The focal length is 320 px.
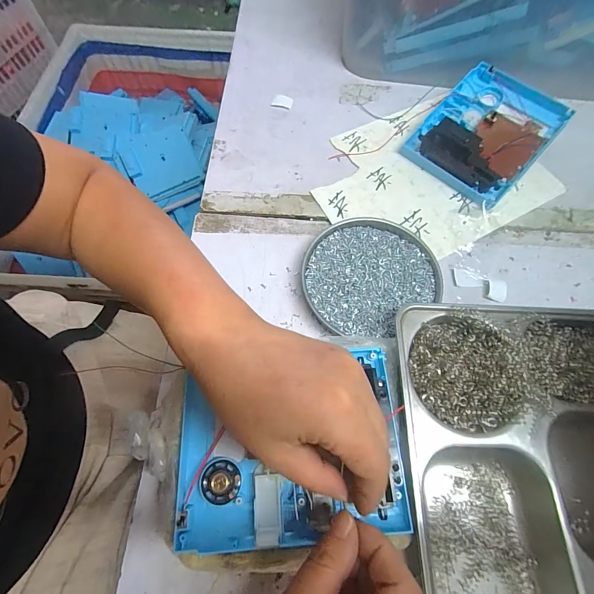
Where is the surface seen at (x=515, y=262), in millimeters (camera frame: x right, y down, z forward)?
(242, -39, 357)

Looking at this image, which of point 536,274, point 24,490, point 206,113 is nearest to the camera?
point 24,490

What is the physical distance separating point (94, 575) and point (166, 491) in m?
0.14

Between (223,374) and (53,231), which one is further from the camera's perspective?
(53,231)

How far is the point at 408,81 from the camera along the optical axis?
19.03 inches

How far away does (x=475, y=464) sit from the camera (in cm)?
26.9

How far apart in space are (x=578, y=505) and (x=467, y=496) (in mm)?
95

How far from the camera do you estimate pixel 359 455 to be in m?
0.15

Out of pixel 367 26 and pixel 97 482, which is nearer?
pixel 97 482

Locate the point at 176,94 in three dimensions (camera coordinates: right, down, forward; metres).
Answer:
(-0.391, -0.653, 1.037)

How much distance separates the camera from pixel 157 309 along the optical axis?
19.6 centimetres

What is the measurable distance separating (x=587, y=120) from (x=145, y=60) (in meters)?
1.12

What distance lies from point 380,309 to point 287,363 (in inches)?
7.02

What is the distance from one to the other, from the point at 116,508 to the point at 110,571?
0.05 meters

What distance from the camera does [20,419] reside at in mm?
211

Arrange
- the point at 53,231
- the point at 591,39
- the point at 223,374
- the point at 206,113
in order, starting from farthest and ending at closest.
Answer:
1. the point at 206,113
2. the point at 591,39
3. the point at 53,231
4. the point at 223,374

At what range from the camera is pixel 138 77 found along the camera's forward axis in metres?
1.02

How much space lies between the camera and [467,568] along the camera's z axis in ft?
0.80

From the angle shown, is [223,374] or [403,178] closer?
[223,374]

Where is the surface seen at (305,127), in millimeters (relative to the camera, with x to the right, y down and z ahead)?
(11, -229, 434)

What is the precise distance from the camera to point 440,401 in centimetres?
26.2

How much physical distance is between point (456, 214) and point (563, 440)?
24.5cm

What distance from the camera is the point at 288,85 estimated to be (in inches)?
18.33
